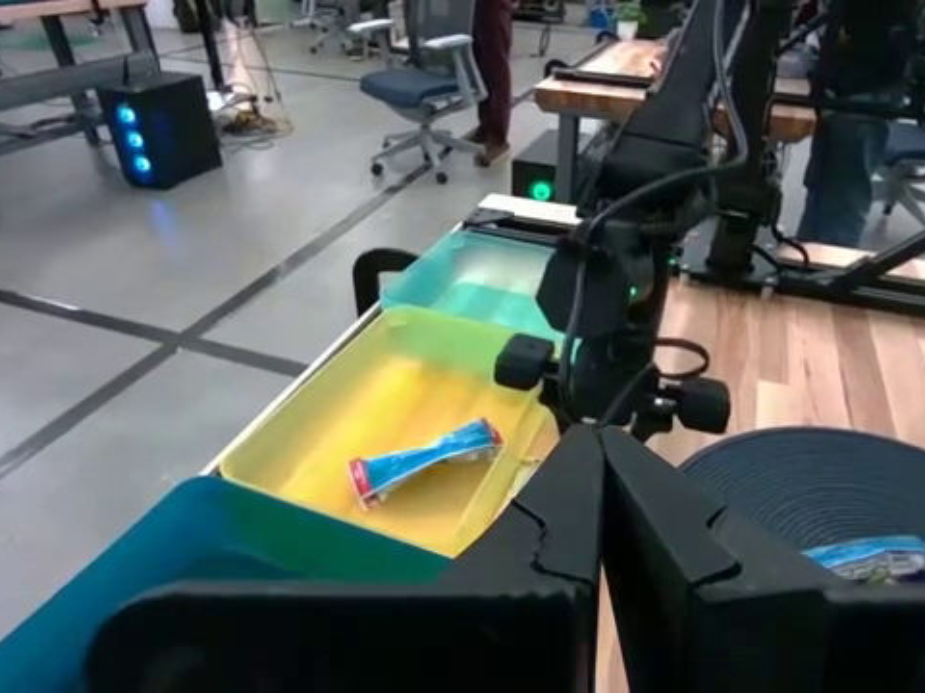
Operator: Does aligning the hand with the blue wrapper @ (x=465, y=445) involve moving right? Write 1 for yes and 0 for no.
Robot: 0
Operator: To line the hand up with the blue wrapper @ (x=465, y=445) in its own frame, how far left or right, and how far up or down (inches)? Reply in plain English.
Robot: Aligning the claw with the blue wrapper @ (x=465, y=445) in gripper coordinates takes 3.3 in to the left and 8.0 in down.
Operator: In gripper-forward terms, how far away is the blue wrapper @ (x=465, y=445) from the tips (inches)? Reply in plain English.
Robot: The remaining forward travel before the fingers are even with the blue wrapper @ (x=465, y=445) is 14.9 in.
